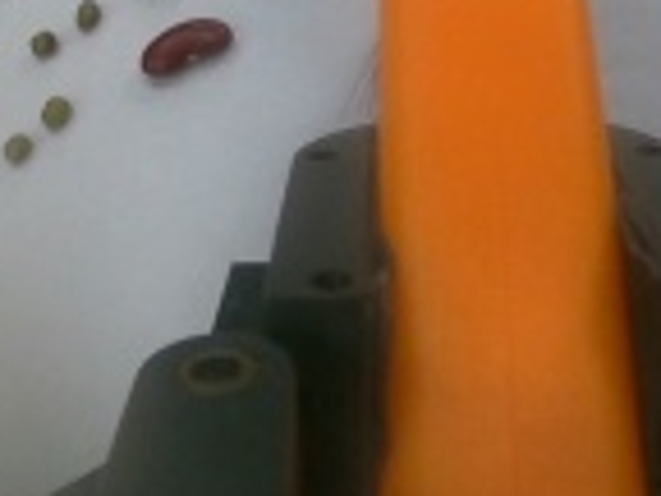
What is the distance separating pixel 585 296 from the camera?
0.080 m

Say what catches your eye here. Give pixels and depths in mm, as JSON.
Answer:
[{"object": "handle", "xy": [498, 62], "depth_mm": 81}]

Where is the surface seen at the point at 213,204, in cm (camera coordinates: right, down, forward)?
(-2.0, -0.8, 17.2)

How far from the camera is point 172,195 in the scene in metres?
0.174

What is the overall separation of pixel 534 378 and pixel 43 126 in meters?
0.128

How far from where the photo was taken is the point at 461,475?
0.251 ft

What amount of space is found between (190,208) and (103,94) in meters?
0.030

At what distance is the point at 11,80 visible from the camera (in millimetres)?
187

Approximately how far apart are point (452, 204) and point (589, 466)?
0.075 ft

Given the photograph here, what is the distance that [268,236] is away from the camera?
169mm

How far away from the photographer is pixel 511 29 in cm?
8.2

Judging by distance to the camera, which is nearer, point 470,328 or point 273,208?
point 470,328

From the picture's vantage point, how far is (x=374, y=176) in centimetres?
9.4

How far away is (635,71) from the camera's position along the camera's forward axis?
0.572ft

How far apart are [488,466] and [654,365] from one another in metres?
0.015

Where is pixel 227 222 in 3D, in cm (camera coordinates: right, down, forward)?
(-1.7, -0.5, 17.0)
